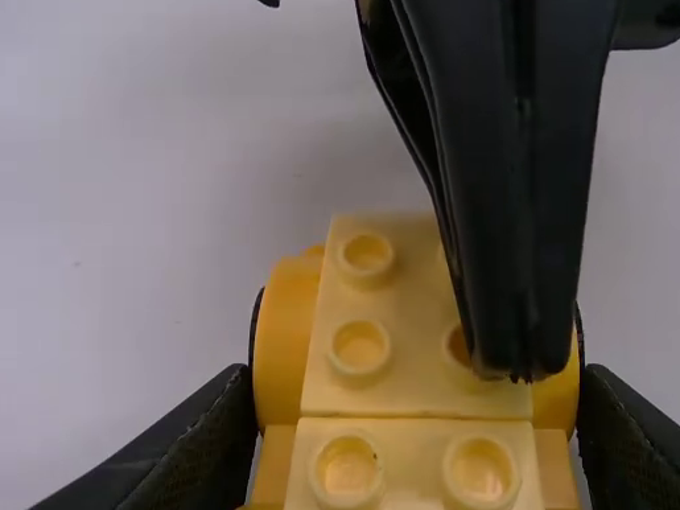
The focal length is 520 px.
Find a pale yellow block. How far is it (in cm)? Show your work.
Location: (358, 468)
Endpoints: (291, 469), (538, 469)
Size in pixels = 538 − 291 = 247 px
Real size ≈ 3.1 cm
Distance = focal length × real size ÷ size in pixels = 520 × 3.1 ÷ 247 = 6.5 cm
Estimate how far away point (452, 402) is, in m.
0.069
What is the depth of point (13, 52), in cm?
21.5
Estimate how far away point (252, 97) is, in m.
0.192
